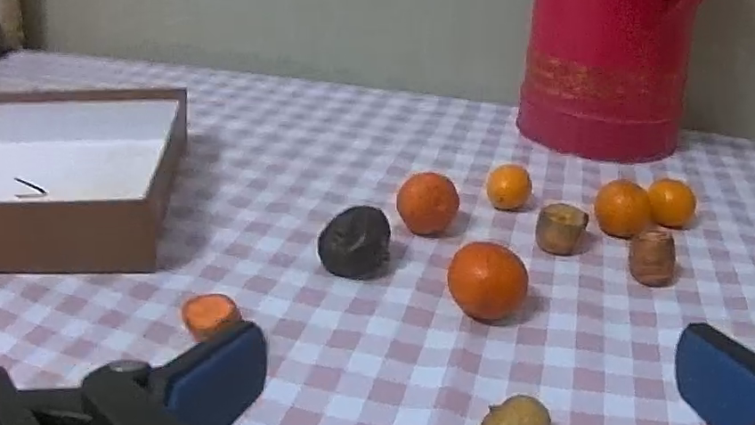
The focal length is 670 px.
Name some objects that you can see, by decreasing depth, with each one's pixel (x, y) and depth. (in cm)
- orange fruit: [508, 187]; 45.4 cm
- orange fruit: [673, 203]; 44.7 cm
- orange fruit: [622, 208]; 42.8 cm
- orange fruit: [427, 203]; 40.6 cm
- brown cylindrical nut: [560, 228]; 40.5 cm
- brown cylindrical nut: [652, 252]; 37.7 cm
- black wrinkled fruit: [355, 243]; 35.8 cm
- orange fruit: [487, 281]; 32.7 cm

